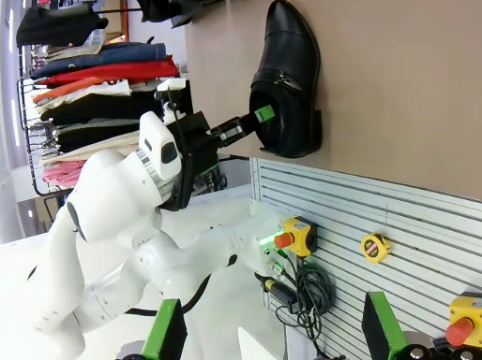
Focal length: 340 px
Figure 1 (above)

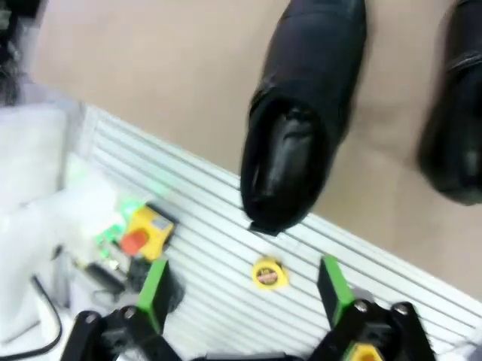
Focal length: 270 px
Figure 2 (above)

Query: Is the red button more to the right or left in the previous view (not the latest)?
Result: Right
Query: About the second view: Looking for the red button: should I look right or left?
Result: Left
